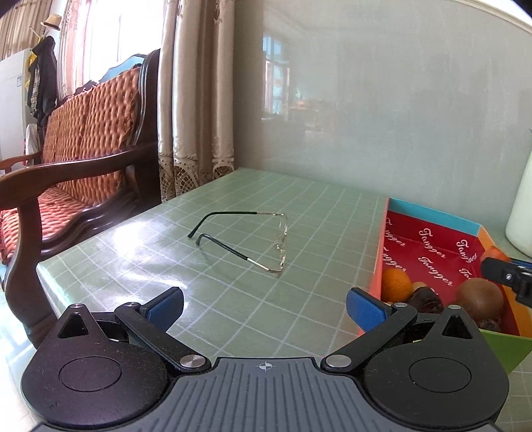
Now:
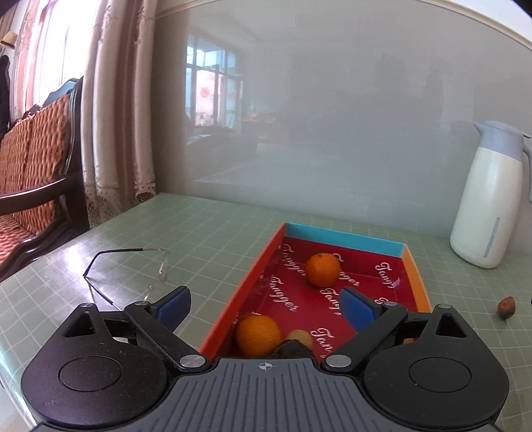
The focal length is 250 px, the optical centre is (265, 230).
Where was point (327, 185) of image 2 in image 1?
[404, 171]
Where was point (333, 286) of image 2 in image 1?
[425, 256]
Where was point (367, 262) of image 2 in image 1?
[451, 238]
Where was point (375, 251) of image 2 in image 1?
[458, 228]
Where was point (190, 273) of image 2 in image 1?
[304, 238]
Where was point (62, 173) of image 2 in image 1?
[130, 144]
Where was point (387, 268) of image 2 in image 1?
[465, 245]
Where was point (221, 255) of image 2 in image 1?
[327, 224]
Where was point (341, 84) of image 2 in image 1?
[419, 80]
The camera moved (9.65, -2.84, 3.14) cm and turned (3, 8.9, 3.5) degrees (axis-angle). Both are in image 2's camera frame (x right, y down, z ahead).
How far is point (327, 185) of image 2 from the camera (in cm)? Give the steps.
Match in image 1: (404, 171)
Lens distortion: too large to triangulate
Depth ≈ 51.0 cm
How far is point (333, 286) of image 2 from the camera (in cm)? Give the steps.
Match in image 1: (425, 256)
Lens distortion: too large to triangulate
Depth ≈ 29.3 cm
